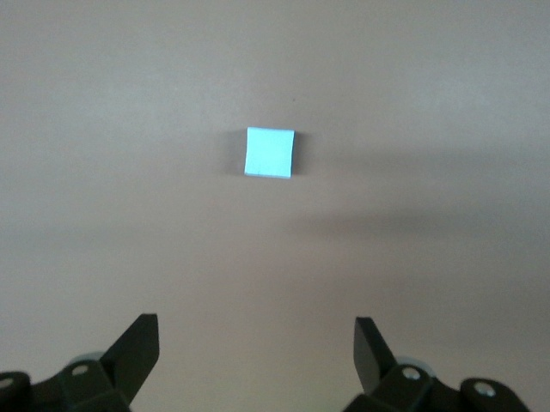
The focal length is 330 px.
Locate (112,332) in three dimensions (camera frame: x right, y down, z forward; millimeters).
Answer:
(-274, 204, 547)

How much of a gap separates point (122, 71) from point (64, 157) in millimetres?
153

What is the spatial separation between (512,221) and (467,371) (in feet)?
0.86

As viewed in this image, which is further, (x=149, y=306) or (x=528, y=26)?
(x=149, y=306)

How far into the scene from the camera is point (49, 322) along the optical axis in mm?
544

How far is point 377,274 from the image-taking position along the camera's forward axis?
1.686ft

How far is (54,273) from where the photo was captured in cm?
52.4

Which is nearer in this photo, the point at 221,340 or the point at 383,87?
the point at 383,87

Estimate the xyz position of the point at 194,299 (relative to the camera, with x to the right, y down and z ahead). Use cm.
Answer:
(-13.2, 14.4, 53.0)

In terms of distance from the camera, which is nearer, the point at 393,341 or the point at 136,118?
the point at 136,118

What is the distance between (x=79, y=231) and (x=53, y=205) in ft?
0.17

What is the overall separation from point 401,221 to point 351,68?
9.08 inches

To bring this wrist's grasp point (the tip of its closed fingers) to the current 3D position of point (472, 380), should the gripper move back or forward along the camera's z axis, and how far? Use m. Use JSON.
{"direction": "back", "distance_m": 0.062}

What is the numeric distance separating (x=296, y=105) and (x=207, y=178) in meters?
0.16

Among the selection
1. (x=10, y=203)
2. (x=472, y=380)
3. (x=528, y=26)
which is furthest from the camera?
(x=10, y=203)

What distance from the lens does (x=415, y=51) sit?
0.44 m

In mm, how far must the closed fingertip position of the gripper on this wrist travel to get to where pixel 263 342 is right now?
411

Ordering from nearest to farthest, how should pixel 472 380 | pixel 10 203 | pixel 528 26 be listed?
pixel 472 380 < pixel 528 26 < pixel 10 203

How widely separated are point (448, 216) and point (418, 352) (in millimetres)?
231

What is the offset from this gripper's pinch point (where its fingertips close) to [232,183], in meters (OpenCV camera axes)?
(-0.056, -0.101, 0.323)

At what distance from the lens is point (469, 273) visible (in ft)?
1.68

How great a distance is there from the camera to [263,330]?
1.770 ft

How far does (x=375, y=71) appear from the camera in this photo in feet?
1.47

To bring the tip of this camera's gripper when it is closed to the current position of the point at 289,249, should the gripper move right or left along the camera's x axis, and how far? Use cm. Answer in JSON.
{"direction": "right", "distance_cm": 2.8}

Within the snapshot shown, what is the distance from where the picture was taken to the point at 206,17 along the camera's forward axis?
17.22 inches

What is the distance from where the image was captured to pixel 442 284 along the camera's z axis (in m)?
0.52

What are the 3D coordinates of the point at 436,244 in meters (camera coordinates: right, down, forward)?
(0.241, 0.052, 0.501)
